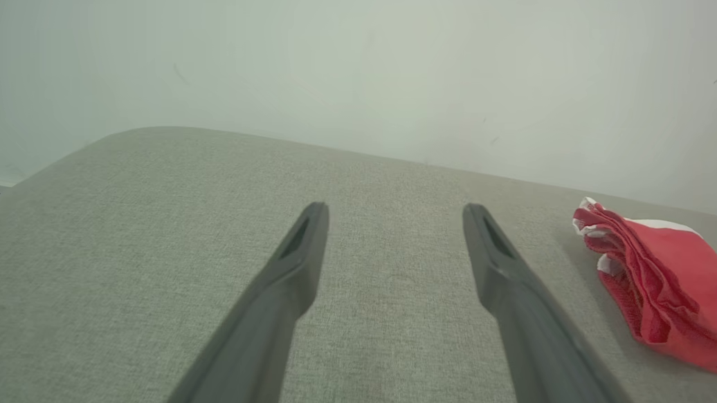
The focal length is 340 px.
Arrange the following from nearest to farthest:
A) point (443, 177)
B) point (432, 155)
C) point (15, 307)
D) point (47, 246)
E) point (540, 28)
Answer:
point (15, 307)
point (47, 246)
point (443, 177)
point (540, 28)
point (432, 155)

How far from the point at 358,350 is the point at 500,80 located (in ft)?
1.763

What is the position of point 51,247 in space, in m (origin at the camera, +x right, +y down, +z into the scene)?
(-0.224, 0.033, 0.255)

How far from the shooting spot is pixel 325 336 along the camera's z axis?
21.5cm

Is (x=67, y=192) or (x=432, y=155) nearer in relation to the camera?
(x=67, y=192)

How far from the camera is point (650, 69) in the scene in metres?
0.546

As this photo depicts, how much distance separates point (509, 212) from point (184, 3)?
58.6 centimetres

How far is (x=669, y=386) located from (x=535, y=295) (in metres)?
0.242

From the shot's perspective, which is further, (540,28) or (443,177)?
(540,28)

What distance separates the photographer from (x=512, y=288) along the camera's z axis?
0.242ft

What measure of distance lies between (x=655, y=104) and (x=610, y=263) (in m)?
0.511

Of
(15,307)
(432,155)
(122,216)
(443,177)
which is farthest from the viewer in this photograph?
(432,155)

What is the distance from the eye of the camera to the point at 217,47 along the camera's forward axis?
1.870 ft

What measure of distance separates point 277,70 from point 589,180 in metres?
0.654

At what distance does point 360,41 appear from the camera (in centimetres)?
55.1

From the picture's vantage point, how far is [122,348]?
0.198 meters

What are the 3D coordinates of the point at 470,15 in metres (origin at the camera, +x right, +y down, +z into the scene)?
(0.184, -0.306, 0.521)

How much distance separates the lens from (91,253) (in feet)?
0.828

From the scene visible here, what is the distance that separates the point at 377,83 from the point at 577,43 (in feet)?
1.156

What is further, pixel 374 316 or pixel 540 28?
pixel 540 28

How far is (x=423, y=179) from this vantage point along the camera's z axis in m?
0.409

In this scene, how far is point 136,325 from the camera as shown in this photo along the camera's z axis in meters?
0.210

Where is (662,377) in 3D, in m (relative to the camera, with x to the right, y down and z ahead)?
(0.206, 0.121, 0.213)
